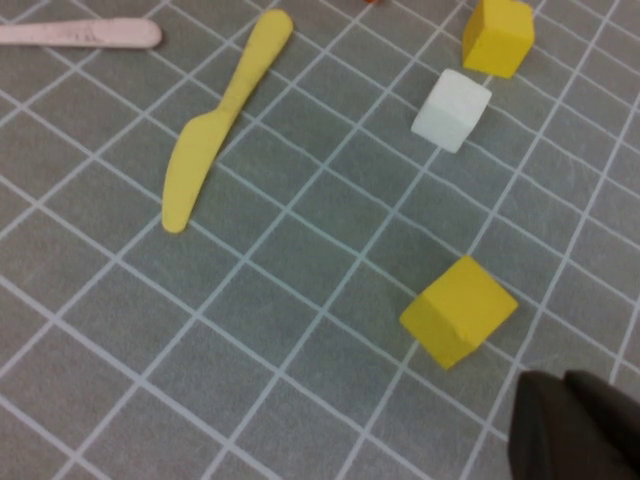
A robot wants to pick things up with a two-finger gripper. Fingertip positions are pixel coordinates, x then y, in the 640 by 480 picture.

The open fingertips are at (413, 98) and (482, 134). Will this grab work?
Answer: Yes

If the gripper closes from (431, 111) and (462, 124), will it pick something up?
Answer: No

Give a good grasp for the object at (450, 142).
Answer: [[408, 97], [485, 139]]

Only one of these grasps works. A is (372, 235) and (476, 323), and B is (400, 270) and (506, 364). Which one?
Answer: B

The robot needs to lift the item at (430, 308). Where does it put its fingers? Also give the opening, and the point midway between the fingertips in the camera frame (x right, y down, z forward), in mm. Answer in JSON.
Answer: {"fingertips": [[401, 266], [494, 379]], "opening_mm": 72, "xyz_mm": [65, 34, 306]}

